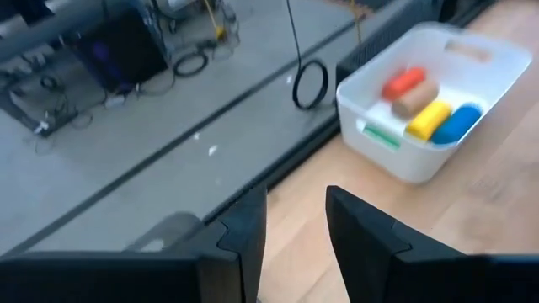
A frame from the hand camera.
The Euclidean distance from the gripper fingertips to the white bin at 429,100 is 33.9 cm.
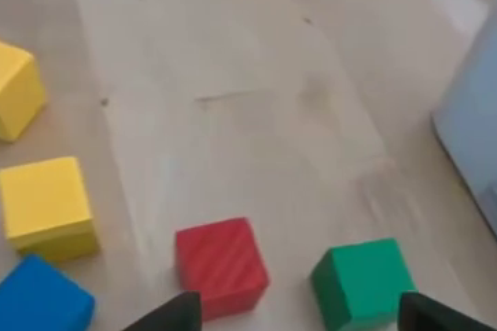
The Euclidean distance from the gripper fingertips to the blue block at 22,320 is 10.1 cm.
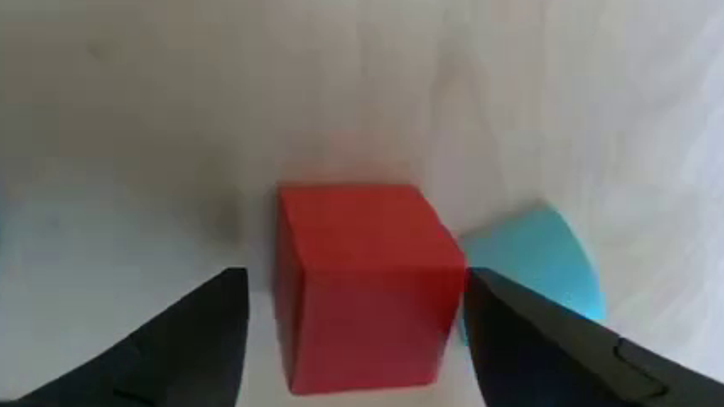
The Euclidean distance from the gripper fingertips to the red cube at 365,284 is 1.8 cm.
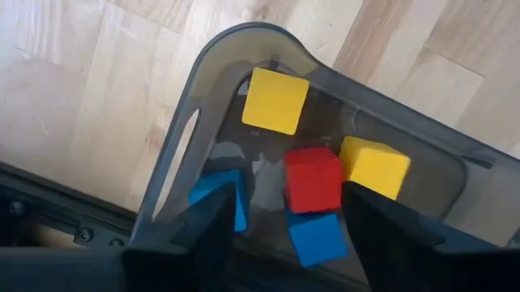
The Euclidean distance from the gripper fingertips to the red cube at 313,178 is 4.1 cm.
